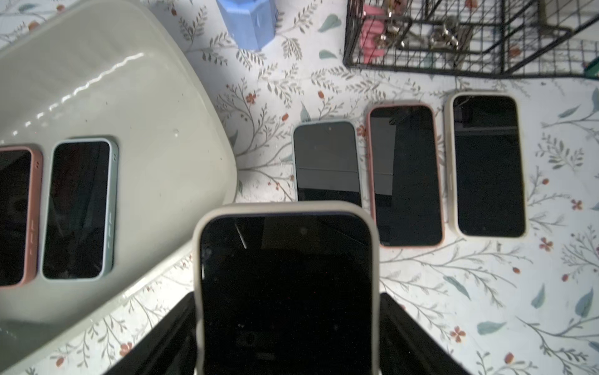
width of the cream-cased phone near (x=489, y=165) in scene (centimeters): 8.3
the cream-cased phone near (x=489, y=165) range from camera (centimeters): 23.7
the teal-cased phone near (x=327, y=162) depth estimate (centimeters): 24.4
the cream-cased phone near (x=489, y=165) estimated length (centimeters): 15.5
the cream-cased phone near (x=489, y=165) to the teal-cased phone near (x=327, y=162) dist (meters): 0.183
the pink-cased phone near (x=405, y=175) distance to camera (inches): 9.4
